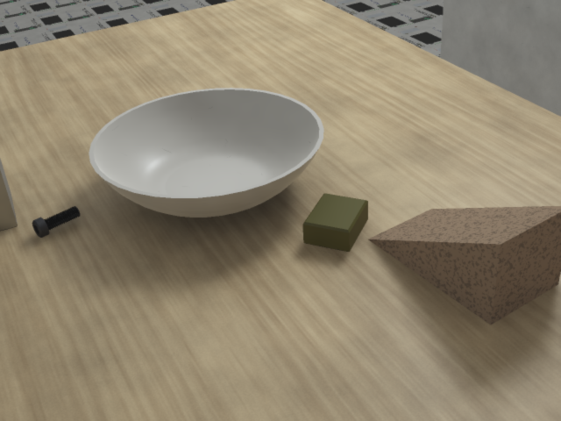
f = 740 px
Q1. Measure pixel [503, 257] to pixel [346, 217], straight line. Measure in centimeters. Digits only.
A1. 11.1

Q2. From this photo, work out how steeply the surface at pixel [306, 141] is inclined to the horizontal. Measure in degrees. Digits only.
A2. 54

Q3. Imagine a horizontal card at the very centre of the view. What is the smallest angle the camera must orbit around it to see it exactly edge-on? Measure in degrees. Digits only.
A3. 33

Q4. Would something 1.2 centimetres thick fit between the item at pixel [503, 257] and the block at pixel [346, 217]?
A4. No.

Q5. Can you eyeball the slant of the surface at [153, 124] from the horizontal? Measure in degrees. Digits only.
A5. 55

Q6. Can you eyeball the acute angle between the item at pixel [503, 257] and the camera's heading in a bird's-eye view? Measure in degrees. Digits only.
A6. 32

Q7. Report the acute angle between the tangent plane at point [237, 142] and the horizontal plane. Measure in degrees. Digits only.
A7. 34

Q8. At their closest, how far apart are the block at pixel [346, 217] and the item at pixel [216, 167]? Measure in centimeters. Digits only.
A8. 1.9

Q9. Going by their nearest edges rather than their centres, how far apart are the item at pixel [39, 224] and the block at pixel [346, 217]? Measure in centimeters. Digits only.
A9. 15.2

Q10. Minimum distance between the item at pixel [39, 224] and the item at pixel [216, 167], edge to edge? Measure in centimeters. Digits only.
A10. 2.8

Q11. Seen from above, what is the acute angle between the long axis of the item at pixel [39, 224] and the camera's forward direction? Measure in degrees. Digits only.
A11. 51

